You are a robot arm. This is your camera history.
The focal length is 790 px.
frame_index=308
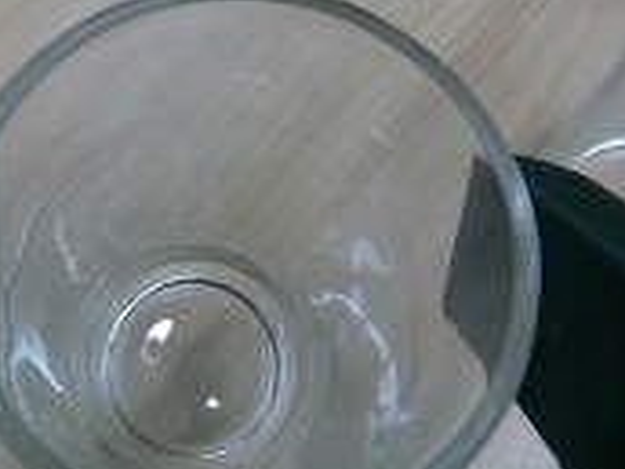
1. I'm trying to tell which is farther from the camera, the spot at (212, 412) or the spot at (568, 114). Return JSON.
{"result": "spot at (568, 114)"}
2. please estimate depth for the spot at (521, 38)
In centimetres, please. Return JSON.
{"result_cm": 27.7}
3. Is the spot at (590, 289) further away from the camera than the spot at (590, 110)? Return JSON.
{"result": false}
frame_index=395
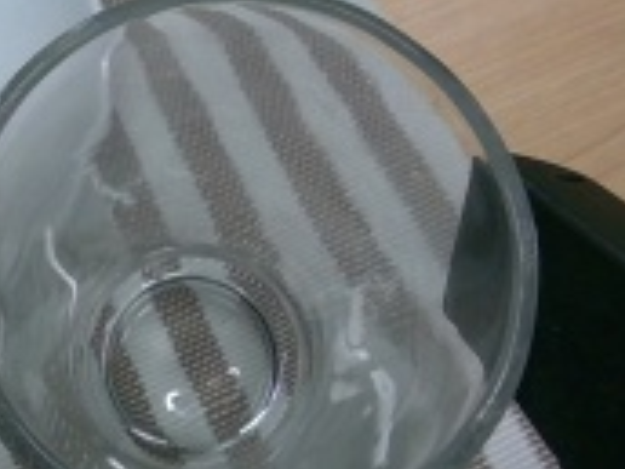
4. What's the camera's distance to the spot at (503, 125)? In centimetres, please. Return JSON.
{"result_cm": 22.9}
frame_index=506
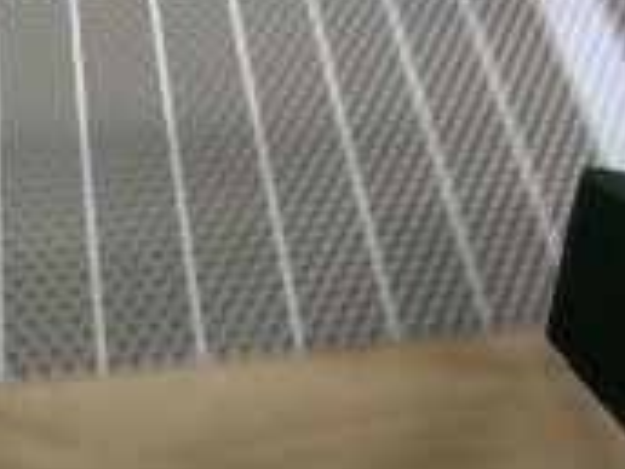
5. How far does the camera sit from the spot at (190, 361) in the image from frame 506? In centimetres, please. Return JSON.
{"result_cm": 10.1}
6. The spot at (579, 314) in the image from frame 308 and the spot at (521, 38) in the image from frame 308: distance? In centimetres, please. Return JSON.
{"result_cm": 20.5}
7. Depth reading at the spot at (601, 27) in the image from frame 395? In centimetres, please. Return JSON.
{"result_cm": 24.4}
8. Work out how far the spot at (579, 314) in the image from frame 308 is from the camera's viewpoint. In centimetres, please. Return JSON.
{"result_cm": 8.9}
